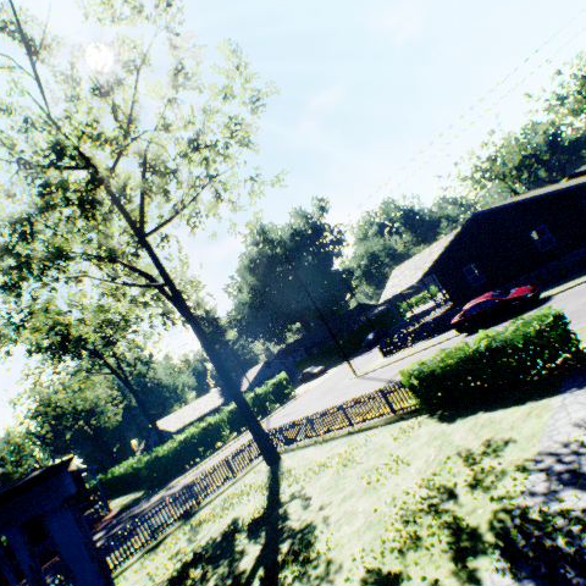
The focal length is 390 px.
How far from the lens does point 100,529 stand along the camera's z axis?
28818mm

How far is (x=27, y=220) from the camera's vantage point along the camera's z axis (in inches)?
655

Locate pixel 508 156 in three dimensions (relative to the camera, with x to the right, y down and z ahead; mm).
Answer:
(39849, -24922, 76683)

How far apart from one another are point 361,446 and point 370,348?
124ft

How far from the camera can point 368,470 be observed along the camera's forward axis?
39.5 feet

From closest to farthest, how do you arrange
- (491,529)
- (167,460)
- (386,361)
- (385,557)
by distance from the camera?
(491,529), (385,557), (386,361), (167,460)

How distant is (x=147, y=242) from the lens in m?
19.2

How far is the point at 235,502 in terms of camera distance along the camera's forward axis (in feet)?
53.8

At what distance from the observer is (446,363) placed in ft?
43.3

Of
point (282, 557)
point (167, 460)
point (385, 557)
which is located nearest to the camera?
point (385, 557)

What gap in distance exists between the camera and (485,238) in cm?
2964

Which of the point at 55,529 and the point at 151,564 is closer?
the point at 55,529

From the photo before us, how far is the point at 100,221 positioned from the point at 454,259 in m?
25.2

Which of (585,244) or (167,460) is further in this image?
(167,460)

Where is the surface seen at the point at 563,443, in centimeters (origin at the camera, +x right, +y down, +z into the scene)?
(549, 311, 803)

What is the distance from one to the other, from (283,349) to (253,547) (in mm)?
63615

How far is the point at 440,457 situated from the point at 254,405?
34476 millimetres

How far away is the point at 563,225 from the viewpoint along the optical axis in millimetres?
26541

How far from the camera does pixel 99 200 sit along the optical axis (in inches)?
739

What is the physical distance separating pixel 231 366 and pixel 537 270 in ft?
189

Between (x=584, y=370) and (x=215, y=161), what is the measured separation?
1540 cm

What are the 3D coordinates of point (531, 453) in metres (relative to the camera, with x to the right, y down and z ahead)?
(5.03, 3.43, 8.28)

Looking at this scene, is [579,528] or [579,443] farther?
[579,443]
